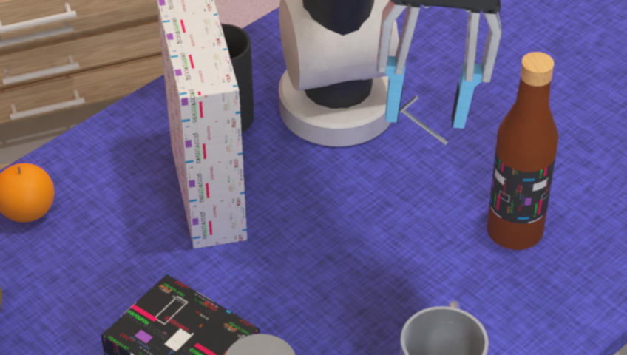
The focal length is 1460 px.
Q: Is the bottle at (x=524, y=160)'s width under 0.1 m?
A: Yes.
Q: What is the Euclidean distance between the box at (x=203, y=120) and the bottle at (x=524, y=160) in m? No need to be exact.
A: About 0.3 m.
